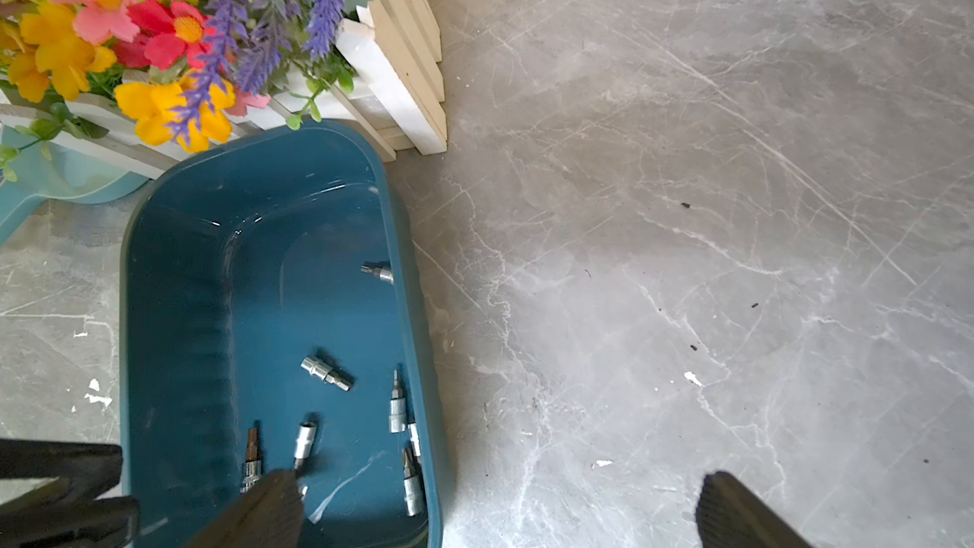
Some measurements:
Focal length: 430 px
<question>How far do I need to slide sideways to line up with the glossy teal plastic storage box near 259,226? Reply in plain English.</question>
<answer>The arm's lateral step to align the jaws with the glossy teal plastic storage box near 259,226 is 16.9 centimeters left.</answer>
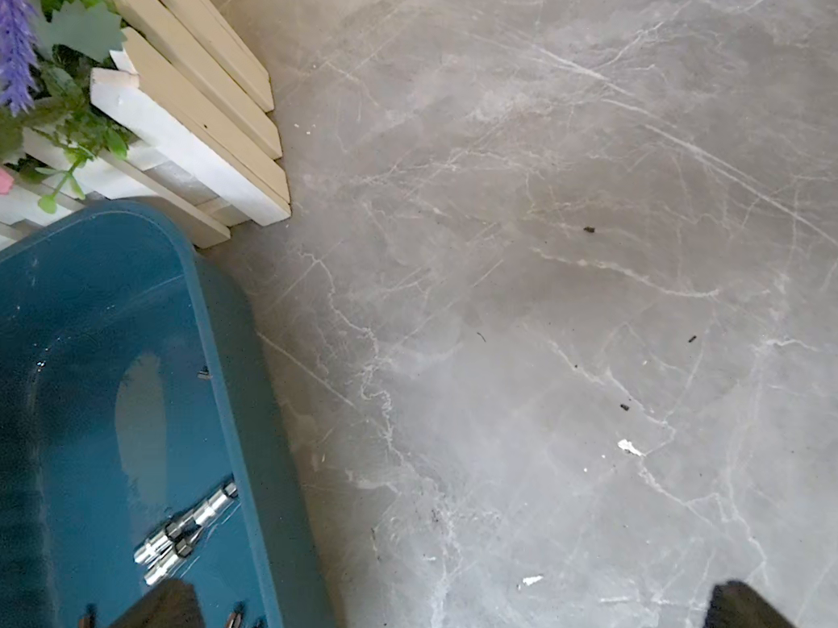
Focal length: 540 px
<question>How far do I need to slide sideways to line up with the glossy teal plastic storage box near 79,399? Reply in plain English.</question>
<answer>The arm's lateral step to align the jaws with the glossy teal plastic storage box near 79,399 is 20.2 centimeters left.</answer>
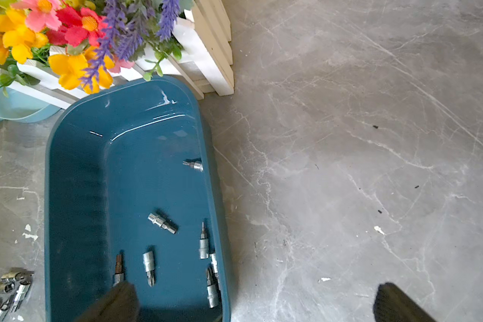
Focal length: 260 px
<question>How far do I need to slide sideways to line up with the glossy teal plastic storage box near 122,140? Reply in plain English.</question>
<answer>The arm's lateral step to align the jaws with the glossy teal plastic storage box near 122,140 is 16.1 centimeters left.</answer>
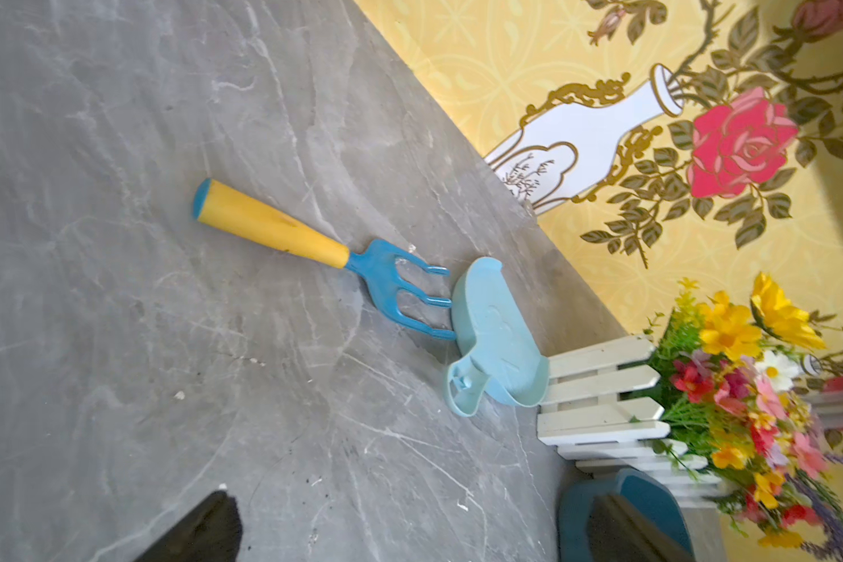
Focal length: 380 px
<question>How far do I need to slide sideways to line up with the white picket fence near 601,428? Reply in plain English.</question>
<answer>The arm's lateral step to align the jaws with the white picket fence near 601,428 is 17.5 centimeters right.</answer>
